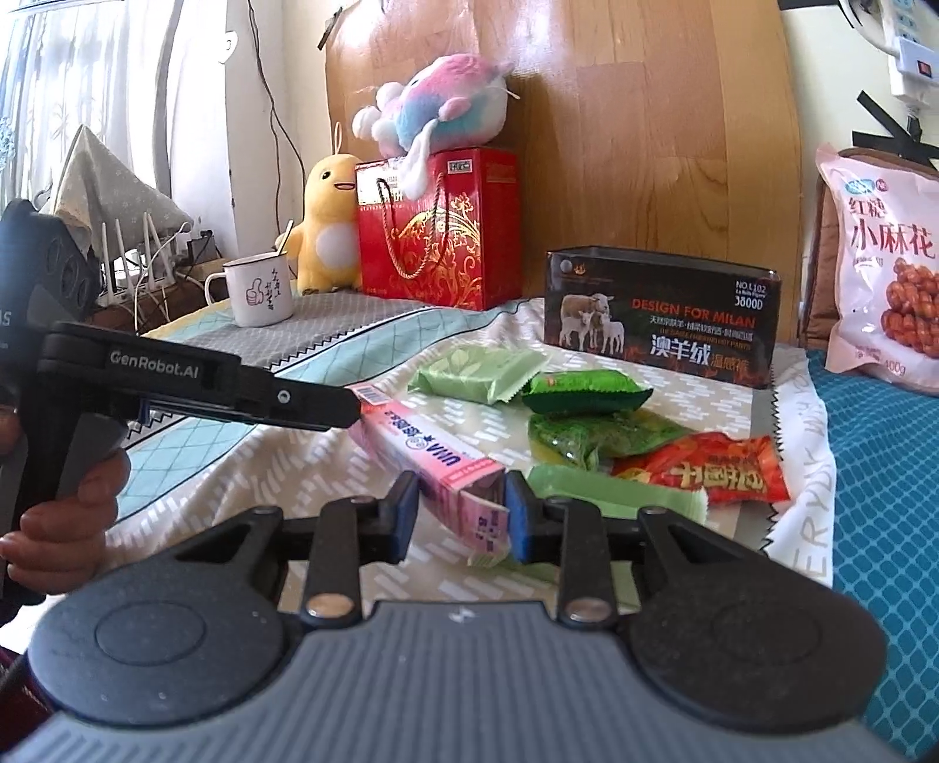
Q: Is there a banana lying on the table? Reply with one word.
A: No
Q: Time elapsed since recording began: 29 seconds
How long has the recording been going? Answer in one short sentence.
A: The recording has been going for 29 seconds.
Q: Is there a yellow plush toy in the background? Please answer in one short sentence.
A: Yes, a yellow plush toy is standing in the background.
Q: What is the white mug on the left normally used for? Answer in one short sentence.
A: It is normally used for drinking beverages such as tea or water.
